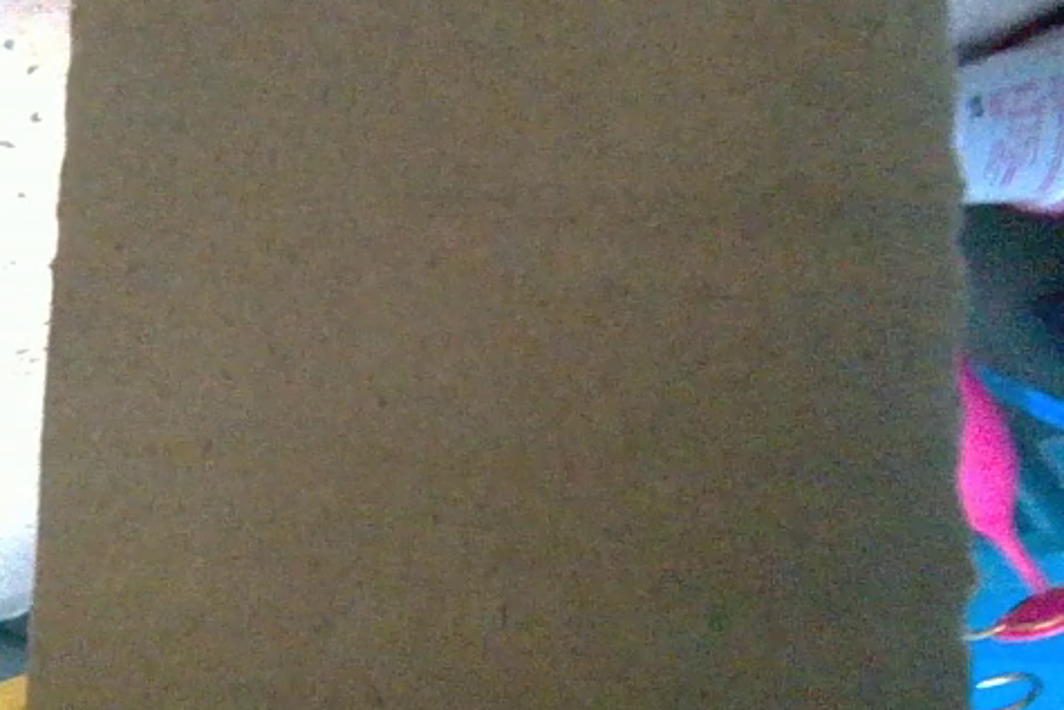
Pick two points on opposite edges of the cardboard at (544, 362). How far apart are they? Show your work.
Physical size: about 5.7 cm
Opposite edges: (50, 362), (950, 362)
Apparent size = 950 - 50 = 900 px
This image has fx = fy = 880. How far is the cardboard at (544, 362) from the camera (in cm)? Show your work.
Depth = focal length * physical size / apparent size = 880 * 5.7 / 900 = 5.6 cm
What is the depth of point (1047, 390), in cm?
56.9
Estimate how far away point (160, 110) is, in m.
0.06
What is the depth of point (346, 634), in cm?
5.5
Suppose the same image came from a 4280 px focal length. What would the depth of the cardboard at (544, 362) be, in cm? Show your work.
Depth = focal length * physical size / apparent size = 4280 * 5.7 / 900 = 27.1 cm
